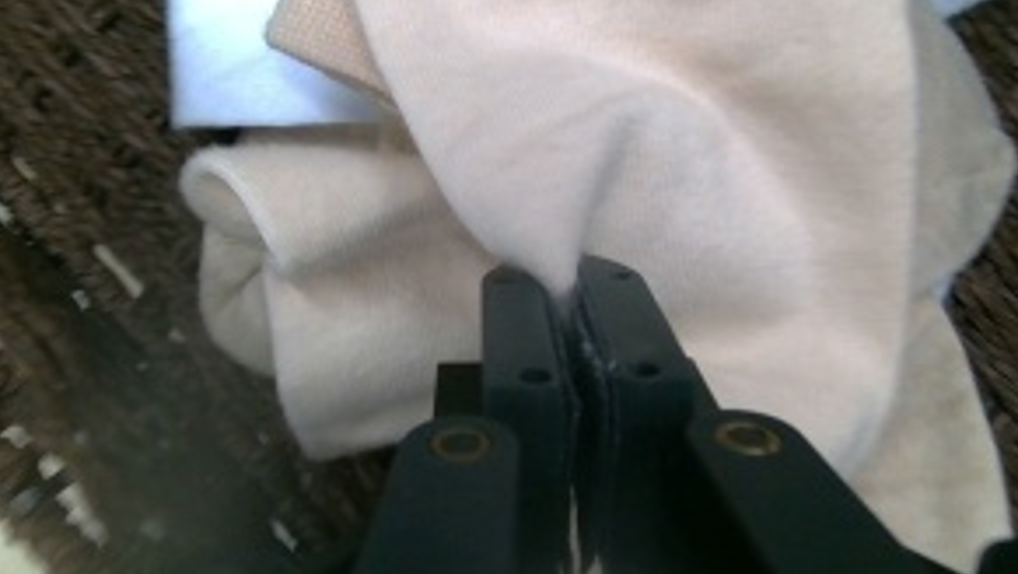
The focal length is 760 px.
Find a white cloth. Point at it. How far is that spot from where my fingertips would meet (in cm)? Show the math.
Where the fingertips would meet: at (548, 334), depth ≈ 11.2 cm
White cloth: at (676, 85), depth ≈ 10.4 cm
Ahead = object depth - fingertip depth = 10.4 - 11.2 = -0.8 cm
Right of the fingertips ≈ 1.7 cm
Down from the fingertips ≈ -3.5 cm
Distance = sqrt(ahead^2 + right^2 + down^2) = sqrt((-0.8)^2 + 1.7^2 + (-3.5)^2) = 4.0 cm
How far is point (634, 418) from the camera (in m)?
0.079
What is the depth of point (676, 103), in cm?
10.3
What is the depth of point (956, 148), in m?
0.132
